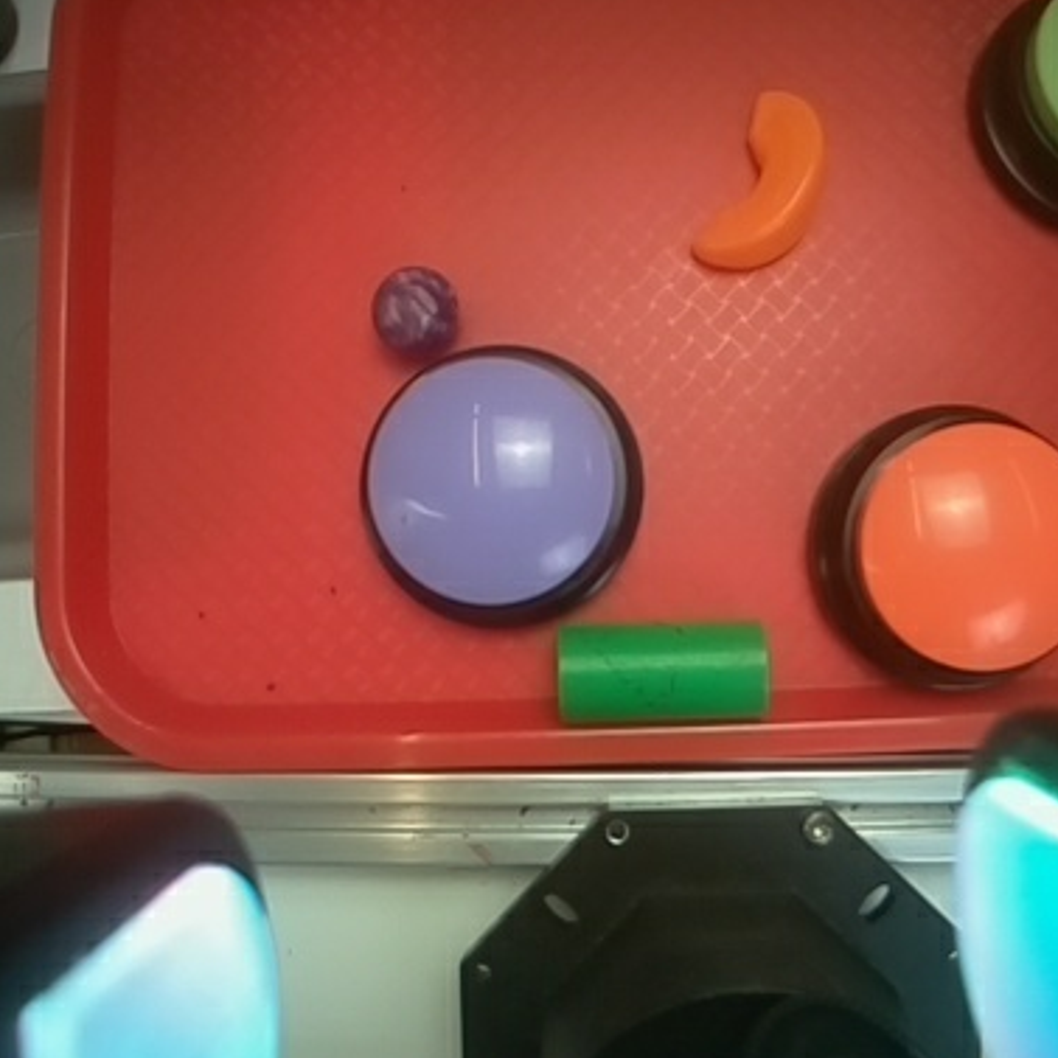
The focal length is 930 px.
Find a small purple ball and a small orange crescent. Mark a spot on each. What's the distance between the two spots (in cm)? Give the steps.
Small purple ball: pixel (416, 312), depth ≈ 28.3 cm
Small orange crescent: pixel (770, 189), depth ≈ 29.3 cm
Difference in the image plane ≈ 11.8 cm
Depth difference = 29.3 - 28.3 = 1.0 cm
Straight-line distance = √(difference in the image plane² + depth difference²) = √(11.8² + 1.0²) = 11.8 cm
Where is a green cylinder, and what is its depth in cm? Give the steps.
Location: (663, 672)
Edges: (557, 673), (770, 673)
Size in the image = 770 - 557 = 213 px
Real size ≈ 6.2 cm
Distance = focal length · real size / size in the image = 930 · 6.2 / 213 = 27.1 cm
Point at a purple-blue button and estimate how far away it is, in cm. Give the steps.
Location: (498, 484)
Edges: (481, 351), (514, 618)
Size in the image = √((514 - 481)² + (618 - 351)²) = 269 px
Real size ≈ 7.9 cm
Distance = focal length · real size / size in the image = 930 · 7.9 / 269 = 27.3 cm
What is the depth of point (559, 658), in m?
0.273
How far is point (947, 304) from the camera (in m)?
0.302
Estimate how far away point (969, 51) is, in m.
0.310
